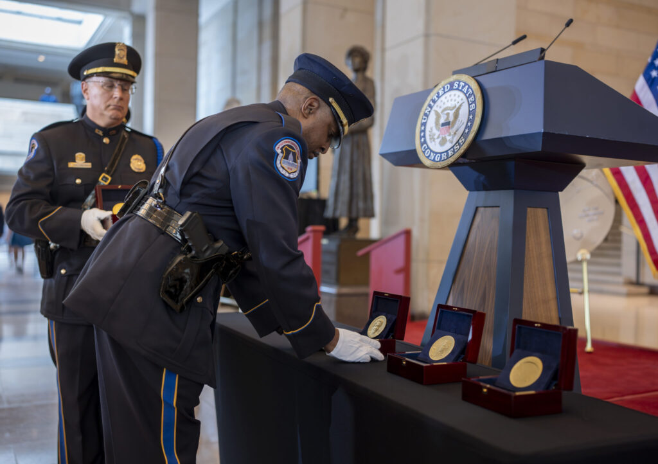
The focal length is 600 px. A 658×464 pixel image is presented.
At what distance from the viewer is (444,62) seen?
18.6ft

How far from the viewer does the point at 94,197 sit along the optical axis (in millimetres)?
2195

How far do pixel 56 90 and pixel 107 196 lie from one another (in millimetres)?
24702

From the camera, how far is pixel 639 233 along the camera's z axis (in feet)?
11.9

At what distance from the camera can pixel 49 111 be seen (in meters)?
18.4

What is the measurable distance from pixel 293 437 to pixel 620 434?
0.84 m

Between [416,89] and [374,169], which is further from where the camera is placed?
[374,169]

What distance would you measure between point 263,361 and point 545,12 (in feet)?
27.3

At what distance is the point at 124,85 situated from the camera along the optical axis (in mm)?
2320

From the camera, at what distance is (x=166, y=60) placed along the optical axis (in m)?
11.9

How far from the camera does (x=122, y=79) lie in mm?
2289

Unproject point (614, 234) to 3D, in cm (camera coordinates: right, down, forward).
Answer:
(531, 5, 1115)

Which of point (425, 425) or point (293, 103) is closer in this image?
point (425, 425)

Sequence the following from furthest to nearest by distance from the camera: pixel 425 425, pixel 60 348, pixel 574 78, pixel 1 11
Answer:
pixel 1 11, pixel 60 348, pixel 574 78, pixel 425 425

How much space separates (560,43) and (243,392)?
850 cm

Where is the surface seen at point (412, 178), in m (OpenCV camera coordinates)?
(0.80, -0.51, 5.72)

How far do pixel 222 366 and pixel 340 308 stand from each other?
361 centimetres

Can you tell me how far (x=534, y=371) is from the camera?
113 centimetres

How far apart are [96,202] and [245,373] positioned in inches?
33.9

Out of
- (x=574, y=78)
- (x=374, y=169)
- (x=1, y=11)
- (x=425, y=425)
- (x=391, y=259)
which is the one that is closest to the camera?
(x=425, y=425)

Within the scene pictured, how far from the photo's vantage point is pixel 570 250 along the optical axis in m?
3.98

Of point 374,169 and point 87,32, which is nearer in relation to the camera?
point 374,169

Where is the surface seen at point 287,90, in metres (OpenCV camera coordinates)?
(-0.11, -0.37, 1.57)
